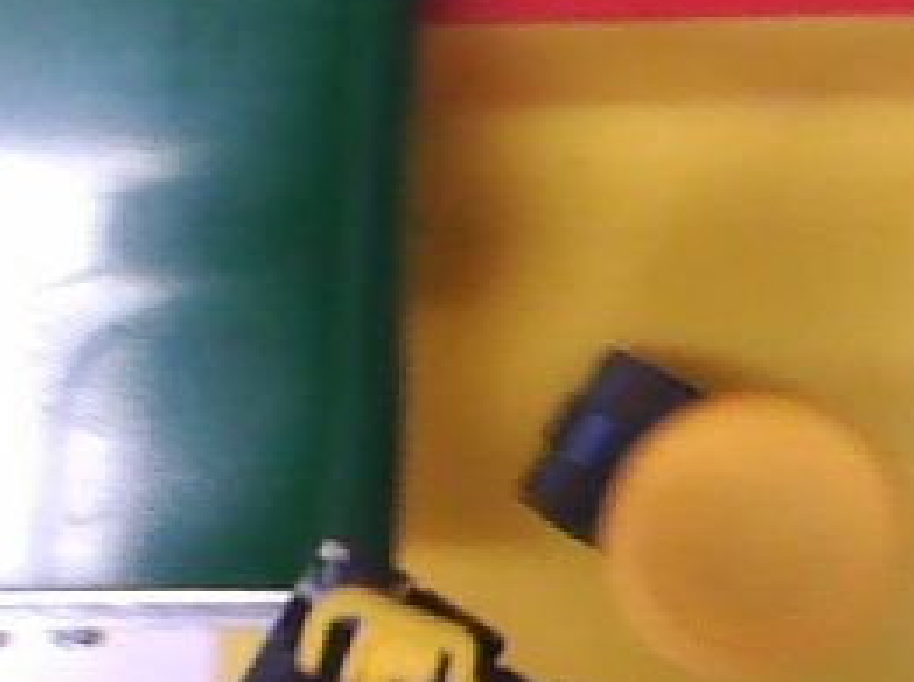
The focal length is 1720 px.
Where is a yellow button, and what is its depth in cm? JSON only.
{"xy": [747, 540], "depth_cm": 22.1}
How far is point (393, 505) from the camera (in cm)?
23.3
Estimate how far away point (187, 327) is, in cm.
22.6
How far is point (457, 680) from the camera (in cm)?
11.7
